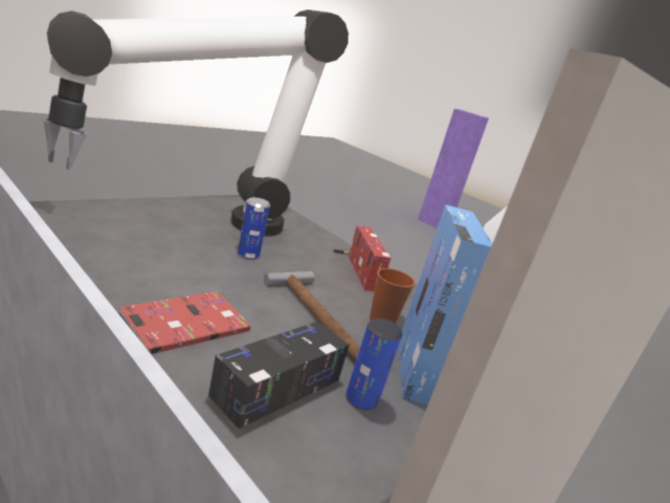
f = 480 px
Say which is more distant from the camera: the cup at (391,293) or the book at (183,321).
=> The cup.
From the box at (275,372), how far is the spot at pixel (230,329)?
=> Approximately 19.8 cm.
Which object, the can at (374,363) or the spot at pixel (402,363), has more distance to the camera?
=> The spot at pixel (402,363).
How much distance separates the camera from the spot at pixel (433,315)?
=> Approximately 71.1 cm.
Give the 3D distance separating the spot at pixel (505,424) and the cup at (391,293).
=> Approximately 60.0 cm.
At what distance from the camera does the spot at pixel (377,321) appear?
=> Approximately 70.4 cm.
